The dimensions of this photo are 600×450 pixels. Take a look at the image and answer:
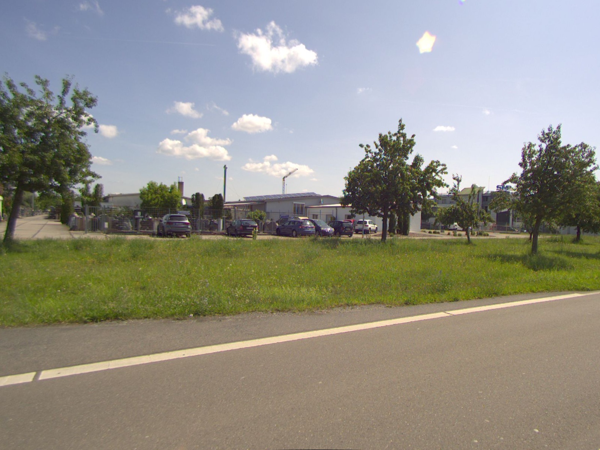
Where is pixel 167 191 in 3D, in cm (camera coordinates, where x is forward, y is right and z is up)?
(4882, -1699, 411)

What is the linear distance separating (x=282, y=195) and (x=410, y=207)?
144ft

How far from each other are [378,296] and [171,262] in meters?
6.00

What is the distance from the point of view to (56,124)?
12.2 m

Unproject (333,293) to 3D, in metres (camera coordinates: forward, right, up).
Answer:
(8.22, 0.77, -1.48)

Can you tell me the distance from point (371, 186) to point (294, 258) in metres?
8.80

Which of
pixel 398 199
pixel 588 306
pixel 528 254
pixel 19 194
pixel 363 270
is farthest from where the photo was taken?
pixel 398 199

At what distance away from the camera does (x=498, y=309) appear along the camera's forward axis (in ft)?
22.2

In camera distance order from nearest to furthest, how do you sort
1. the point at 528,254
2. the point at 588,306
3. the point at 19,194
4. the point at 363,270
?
1. the point at 588,306
2. the point at 363,270
3. the point at 19,194
4. the point at 528,254

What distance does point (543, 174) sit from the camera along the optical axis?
53.3 feet

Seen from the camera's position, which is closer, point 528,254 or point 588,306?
point 588,306

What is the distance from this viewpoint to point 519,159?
55.1 feet

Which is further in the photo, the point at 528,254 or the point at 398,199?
the point at 398,199

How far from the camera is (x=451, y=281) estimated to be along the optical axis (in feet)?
29.4

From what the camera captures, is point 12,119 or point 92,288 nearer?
point 92,288

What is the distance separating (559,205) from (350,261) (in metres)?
10.7

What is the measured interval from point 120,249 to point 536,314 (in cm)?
1203

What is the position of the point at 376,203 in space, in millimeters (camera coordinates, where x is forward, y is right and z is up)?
(21074, 4443, 1213)

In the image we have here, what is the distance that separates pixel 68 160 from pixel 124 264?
4136 millimetres

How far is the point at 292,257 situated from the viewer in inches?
446

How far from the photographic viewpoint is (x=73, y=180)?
13.1 m

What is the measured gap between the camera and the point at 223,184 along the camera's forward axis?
249 feet

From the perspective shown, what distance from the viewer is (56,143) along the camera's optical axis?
12632mm
